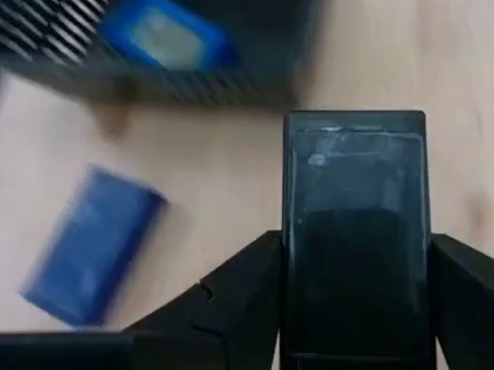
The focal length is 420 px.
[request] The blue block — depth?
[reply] 175 millimeters.
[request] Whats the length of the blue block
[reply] 62 millimeters.
